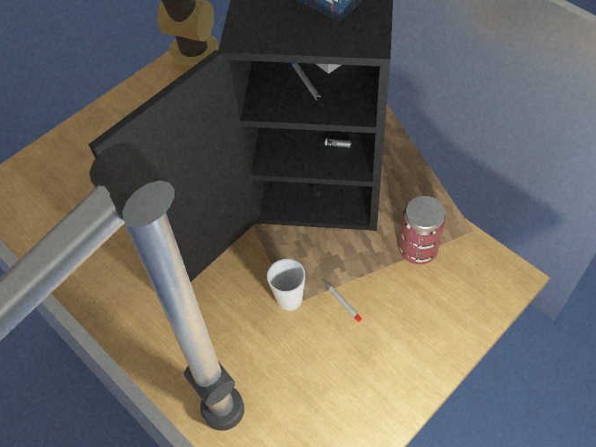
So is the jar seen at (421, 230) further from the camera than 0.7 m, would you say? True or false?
true
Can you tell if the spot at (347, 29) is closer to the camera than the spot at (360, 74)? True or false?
true
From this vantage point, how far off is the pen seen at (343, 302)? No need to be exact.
1.3 m
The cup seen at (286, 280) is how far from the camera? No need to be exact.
1.3 m
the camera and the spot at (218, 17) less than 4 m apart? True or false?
true
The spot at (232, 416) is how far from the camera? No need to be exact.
1.2 m
